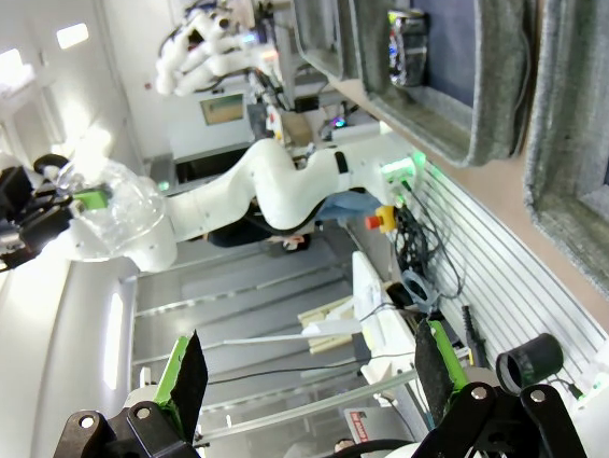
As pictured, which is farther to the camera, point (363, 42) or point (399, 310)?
point (399, 310)

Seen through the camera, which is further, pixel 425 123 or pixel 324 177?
pixel 324 177

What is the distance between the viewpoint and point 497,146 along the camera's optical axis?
1.217 ft

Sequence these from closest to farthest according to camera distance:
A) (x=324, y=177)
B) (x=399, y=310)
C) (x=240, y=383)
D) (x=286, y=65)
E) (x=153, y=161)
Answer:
(x=324, y=177) → (x=399, y=310) → (x=286, y=65) → (x=240, y=383) → (x=153, y=161)

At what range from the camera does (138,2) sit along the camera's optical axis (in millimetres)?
5012

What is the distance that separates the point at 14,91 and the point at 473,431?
11.834ft

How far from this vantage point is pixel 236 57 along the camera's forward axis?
7.448 ft

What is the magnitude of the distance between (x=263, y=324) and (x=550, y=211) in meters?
3.81

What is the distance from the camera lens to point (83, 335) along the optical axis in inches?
108.86

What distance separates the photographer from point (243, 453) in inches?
104.30

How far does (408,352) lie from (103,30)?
633.9 cm

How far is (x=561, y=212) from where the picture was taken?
0.28 m

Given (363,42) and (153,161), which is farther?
(153,161)

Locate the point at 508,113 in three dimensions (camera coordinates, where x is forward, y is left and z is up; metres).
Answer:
(0.349, -0.206, 0.116)

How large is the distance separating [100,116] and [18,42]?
7.027 ft

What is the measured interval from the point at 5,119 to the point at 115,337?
2145 millimetres

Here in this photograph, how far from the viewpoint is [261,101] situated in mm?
2761

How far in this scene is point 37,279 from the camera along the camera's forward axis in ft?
7.69

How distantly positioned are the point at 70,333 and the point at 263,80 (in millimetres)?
2366

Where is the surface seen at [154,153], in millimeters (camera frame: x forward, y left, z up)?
(6192, 2508, 1269)

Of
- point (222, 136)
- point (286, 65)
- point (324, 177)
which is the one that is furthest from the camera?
point (222, 136)

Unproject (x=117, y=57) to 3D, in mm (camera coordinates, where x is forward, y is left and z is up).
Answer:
(5330, 2934, 2720)

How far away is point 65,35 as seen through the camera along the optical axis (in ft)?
12.21
